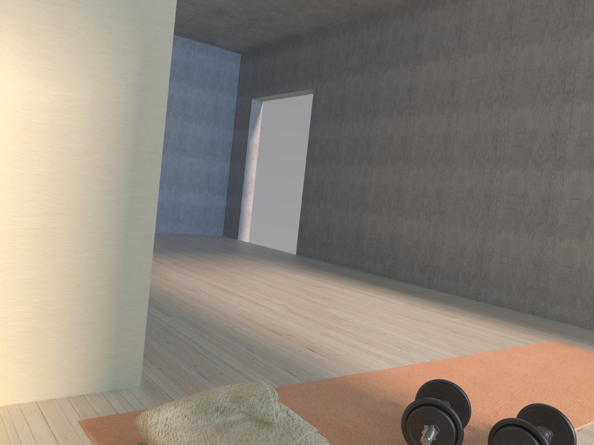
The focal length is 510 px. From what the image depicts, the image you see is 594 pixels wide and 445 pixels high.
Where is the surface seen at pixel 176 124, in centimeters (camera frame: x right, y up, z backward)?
(-170, 139, -727)

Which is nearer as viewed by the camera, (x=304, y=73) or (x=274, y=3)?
(x=274, y=3)

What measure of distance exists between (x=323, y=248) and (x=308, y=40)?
8.66 ft

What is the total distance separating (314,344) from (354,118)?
144 inches

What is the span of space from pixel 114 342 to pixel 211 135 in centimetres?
617

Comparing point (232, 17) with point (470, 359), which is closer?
point (470, 359)

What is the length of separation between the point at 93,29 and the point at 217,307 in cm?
189

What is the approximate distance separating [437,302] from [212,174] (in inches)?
179

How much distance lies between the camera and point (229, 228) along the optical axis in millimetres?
7753

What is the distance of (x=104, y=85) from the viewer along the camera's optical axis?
1.61 metres

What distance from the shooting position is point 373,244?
535cm

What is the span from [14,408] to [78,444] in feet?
1.01

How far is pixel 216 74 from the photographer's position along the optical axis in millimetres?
7556

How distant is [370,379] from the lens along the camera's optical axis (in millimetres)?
2108

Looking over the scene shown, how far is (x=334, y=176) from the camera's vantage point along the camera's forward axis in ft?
19.3

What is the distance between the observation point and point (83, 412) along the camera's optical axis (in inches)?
60.9

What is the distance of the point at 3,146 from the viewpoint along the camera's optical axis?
1463 millimetres

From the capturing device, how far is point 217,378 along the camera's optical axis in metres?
1.94

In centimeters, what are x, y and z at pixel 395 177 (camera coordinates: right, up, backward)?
(99, 45, -516)

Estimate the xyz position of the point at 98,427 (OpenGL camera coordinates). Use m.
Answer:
(-0.56, -0.58, -1.46)

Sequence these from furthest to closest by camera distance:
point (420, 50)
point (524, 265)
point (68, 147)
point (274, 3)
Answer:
point (274, 3)
point (420, 50)
point (524, 265)
point (68, 147)

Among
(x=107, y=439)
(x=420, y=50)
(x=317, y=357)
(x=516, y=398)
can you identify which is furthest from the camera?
(x=420, y=50)

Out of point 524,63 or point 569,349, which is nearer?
point 569,349
